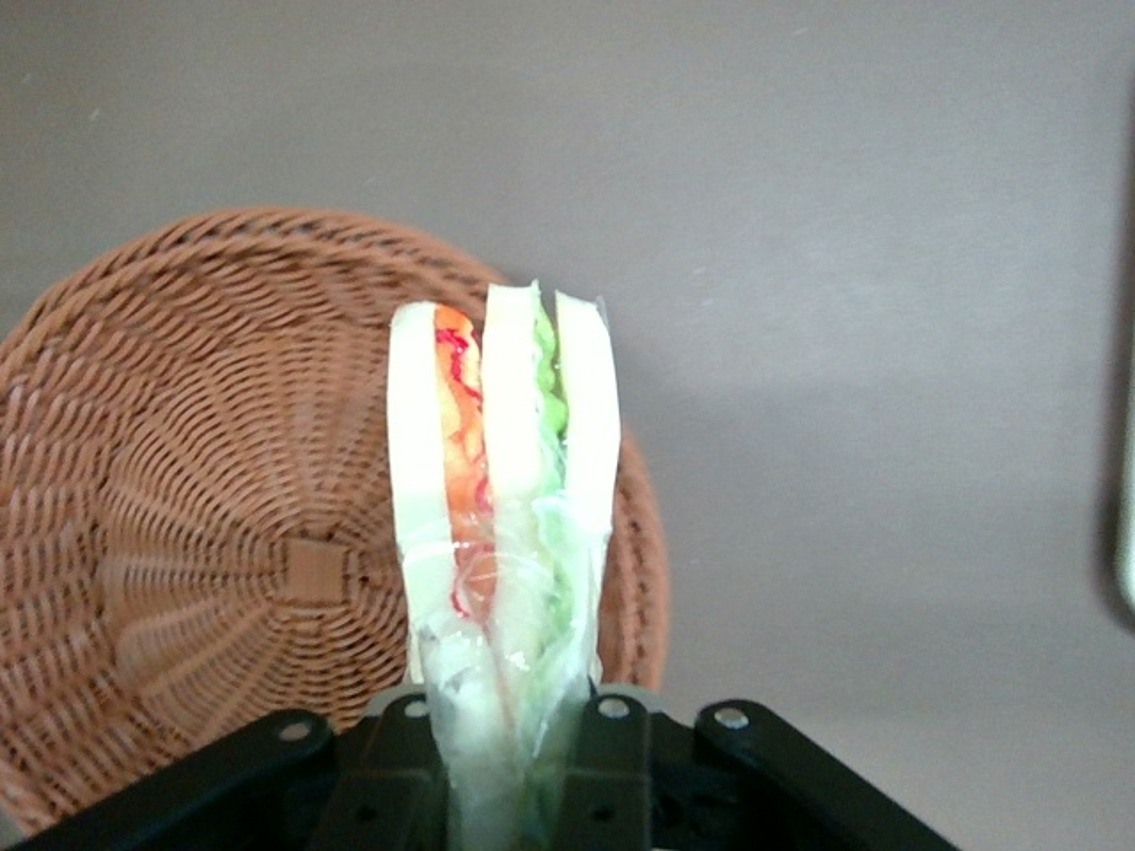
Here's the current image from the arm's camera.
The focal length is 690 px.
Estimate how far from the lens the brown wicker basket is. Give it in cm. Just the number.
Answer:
30.2
